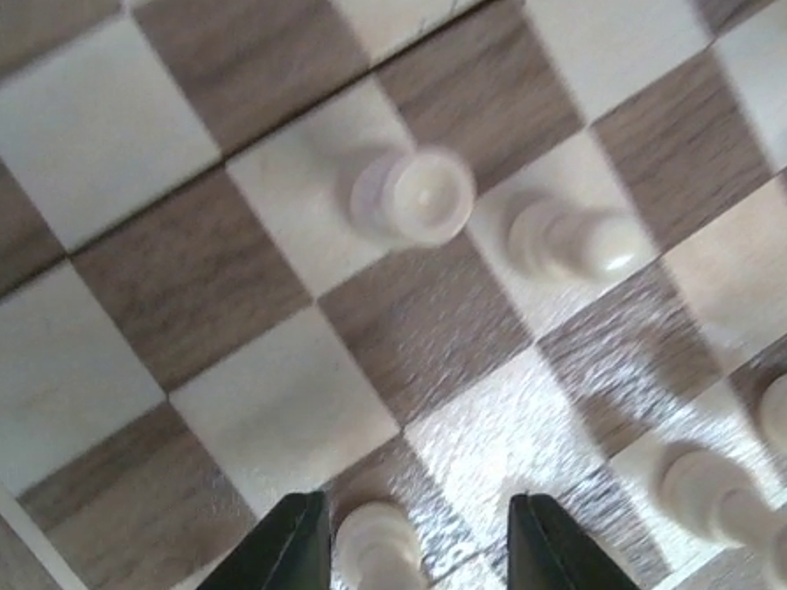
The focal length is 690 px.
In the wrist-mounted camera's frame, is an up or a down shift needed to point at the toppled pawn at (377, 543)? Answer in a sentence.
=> Going by the hand-eye camera, the hand must shift toward the toppled pawn at (377, 543) down.
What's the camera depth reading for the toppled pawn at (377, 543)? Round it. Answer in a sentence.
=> The toppled pawn at (377, 543) lies at roughly 0.12 meters from the camera.
